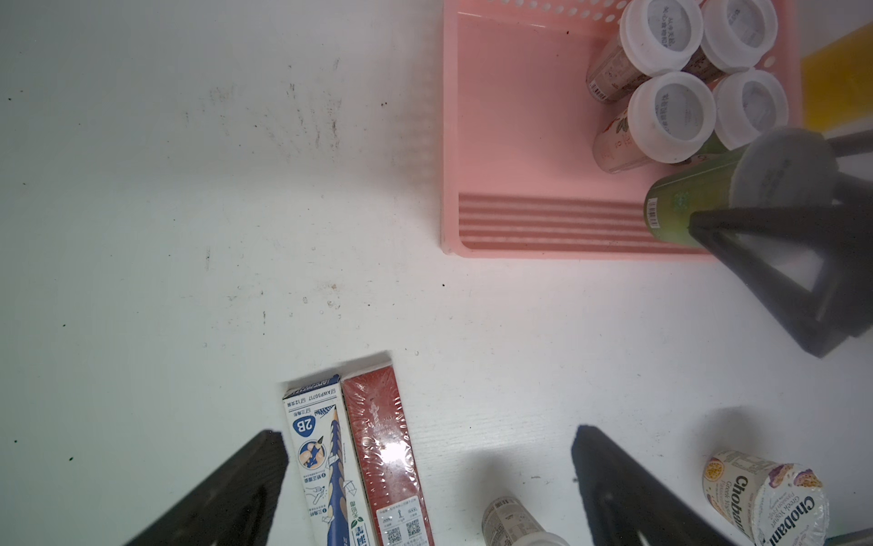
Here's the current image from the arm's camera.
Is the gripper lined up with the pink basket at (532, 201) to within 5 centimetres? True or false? False
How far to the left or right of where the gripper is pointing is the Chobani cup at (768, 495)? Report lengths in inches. 12.6 inches right
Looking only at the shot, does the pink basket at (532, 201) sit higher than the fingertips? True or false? True
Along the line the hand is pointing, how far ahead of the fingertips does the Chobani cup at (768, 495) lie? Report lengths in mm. 106 millimetres
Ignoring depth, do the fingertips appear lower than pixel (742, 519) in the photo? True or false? False
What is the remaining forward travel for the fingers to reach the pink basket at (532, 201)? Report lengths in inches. 10.0 inches
